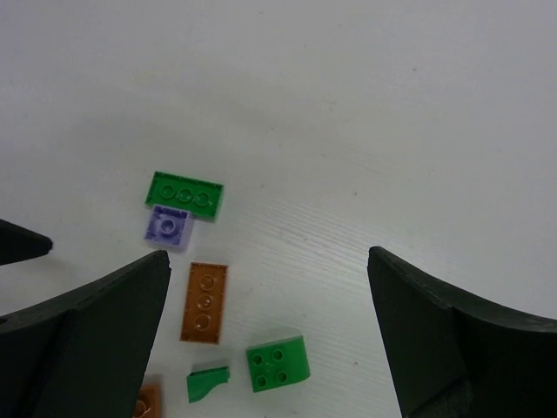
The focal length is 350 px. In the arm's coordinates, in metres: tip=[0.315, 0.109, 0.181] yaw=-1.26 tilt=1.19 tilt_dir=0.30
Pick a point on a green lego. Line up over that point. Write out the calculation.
Green lego: at (277, 363)
Going straight down, the gripper lands at: (270, 290)
Gap right in the picture ~ 0.006 m
Gap up in the picture ~ -0.057 m
Picture right, in the arm's axes = (cos(yaw), sin(yaw)) = (cos(-1.26), sin(-1.26)) = (0.306, -0.952)
Picture up, in the arm's axes = (-sin(yaw), cos(yaw)) = (0.952, 0.306)
Move = gap right * picture right + gap up * picture up = 0.006 * (0.306, -0.952) + (-0.057) * (0.952, 0.306) = (-0.052, -0.023) m
Goal = tip + move = (0.315, 0.109) + (-0.052, -0.023) = (0.263, 0.086) m
Distance to move = sqrt((-0.052)**2 + (-0.023)**2) = 0.057 m
Already lined up (within 0.02 m)? 0.057 >= 0.02, so no
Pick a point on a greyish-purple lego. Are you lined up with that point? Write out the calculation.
Greyish-purple lego: at (171, 224)
Going straight down, the gripper lands at: (270, 290)
Gap right in the picture ~ -0.085 m
Gap up in the picture ~ 0.053 m
Picture right, in the arm's axes = (cos(yaw), sin(yaw)) = (cos(-1.26), sin(-1.26)) = (0.306, -0.952)
Picture up, in the arm's axes = (-sin(yaw), cos(yaw)) = (0.952, 0.306)
Move = gap right * picture right + gap up * picture up = -0.085 * (0.306, -0.952) + 0.053 * (0.952, 0.306) = (0.024, 0.097) m
Goal = tip + move = (0.315, 0.109) + (0.024, 0.097) = (0.339, 0.206) m
Distance to move = sqrt(0.024**2 + 0.097**2) = 0.100 m
Lined up (within 0.02 m)? 0.100 >= 0.02, so no
